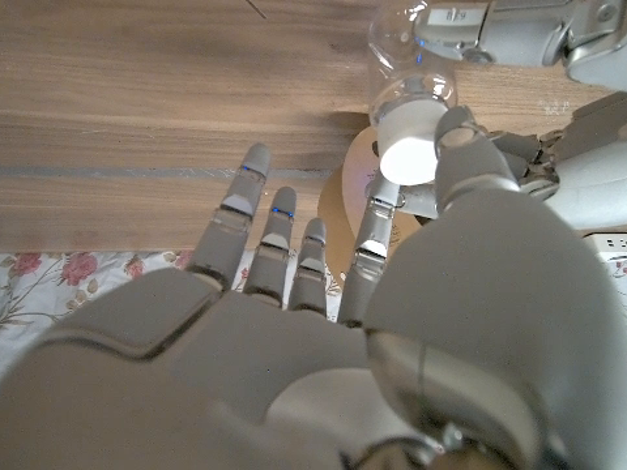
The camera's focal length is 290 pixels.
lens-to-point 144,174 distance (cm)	39
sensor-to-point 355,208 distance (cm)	25
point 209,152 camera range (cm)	36
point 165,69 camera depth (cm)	27
